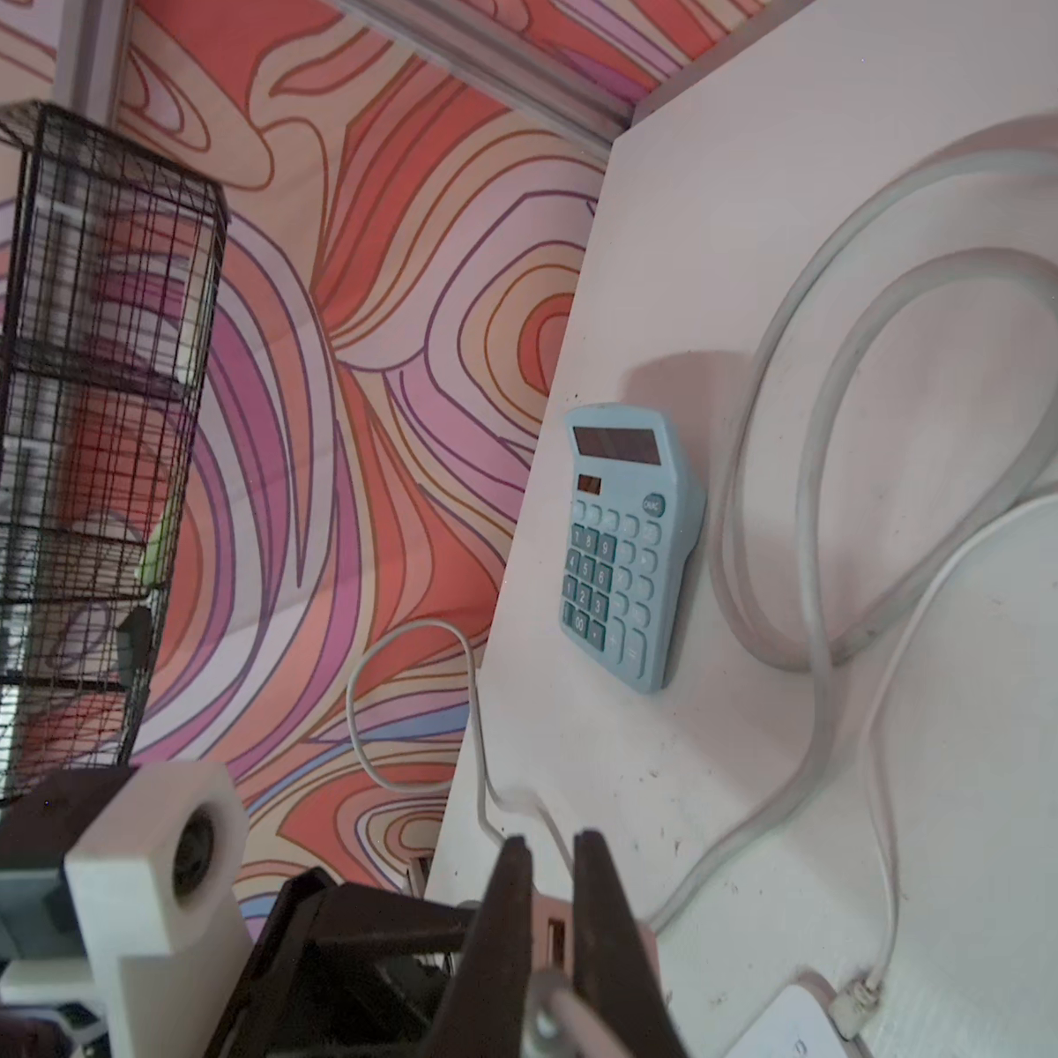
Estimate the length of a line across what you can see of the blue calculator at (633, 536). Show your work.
Physical size ≈ 14.6 cm
Edge pixels: (630, 685), (636, 406)
Size in pixels = √((636 − 630)² + (685 − 406)²) = 279 px
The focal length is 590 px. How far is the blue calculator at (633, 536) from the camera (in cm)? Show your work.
Distance = focal length × physical size ÷ size in pixels = 590 × 14.6 ÷ 279 = 30.9 cm
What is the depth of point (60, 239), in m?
0.40
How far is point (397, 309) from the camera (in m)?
0.52
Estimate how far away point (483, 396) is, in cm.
57.4
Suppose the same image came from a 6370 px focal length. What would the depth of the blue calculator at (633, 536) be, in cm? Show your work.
Distance = focal length × physical size ÷ size in pixels = 6370 × 14.6 ÷ 279 = 333.3 cm
